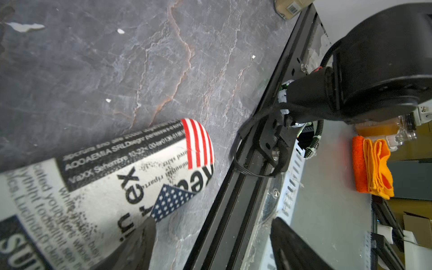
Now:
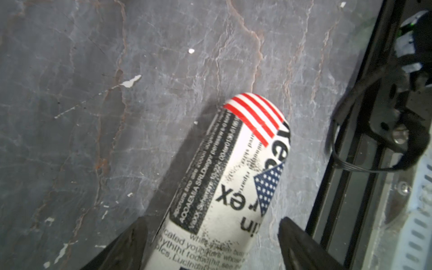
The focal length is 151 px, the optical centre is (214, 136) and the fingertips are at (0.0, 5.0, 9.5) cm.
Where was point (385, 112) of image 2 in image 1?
[269, 136]
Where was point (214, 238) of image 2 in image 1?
[84, 211]
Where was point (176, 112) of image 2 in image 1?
[86, 82]
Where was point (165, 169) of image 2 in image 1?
[50, 142]
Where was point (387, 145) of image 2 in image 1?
[269, 160]
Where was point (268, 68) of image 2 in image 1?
[194, 77]
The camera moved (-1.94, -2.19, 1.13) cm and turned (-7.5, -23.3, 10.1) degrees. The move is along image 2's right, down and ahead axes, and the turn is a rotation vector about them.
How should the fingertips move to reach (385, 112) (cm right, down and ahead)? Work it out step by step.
Same point in image 1: (269, 136)
Lens distortion: small
With the camera's turn undone = (269, 136) rotated by (7.5, 23.3, -10.1) degrees = (354, 94)
Shift in x = 354 - 385 = -31 px
Pixels from centre = 354 - 214 = 140 px
Depth = (focal length * move right - pixels from centre * move ahead) / shift = (151 * (-1.94) - 140 * 1.13) / (-31) = (-292.94 - 158.2) / (-31) = -451.14 / (-31) = 14.6 cm
Right of the camera = (x - centre x) * depth / focal length = (385 - 214) * 14.6 / 151 = 16.5 cm
Down from the camera = (y - centre y) * depth / focal length = (112 - 136) * 14.6 / 151 = -2.3 cm
From the fingertips = (right, down, depth) - fingertips = (16.5, -2.3, 14.6) - (0.0, 5.0, 9.5) = (16.5, -7.3, 5.1) cm
Would the fingertips close on that exact spot? no
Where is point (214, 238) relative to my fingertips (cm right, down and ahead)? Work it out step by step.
Same point in image 1: (84, 211)
Lens distortion: small
With the camera's turn undone = (84, 211) rotated by (7.5, 23.3, -10.1) degrees = (179, 188)
Shift in y = 188 - 238 = -50 px
Pixels from centre = 188 - 136 = 52 px
Depth = (focal length * move down - pixels from centre * move ahead) / shift = (151 * (-2.19) - 52 * 1.13) / (-50) = (-330.69 - 58.76) / (-50) = -389.45 / (-50) = 7.8 cm
Right of the camera ≈ 0.0 cm
Down from the camera ≈ 4.9 cm
From the fingertips = (right, down, depth) - fingertips = (0.0, 4.9, 7.8) - (0.0, 5.0, 9.5) = (0.0, -0.1, -1.7) cm
Would the fingertips close on that exact spot? yes
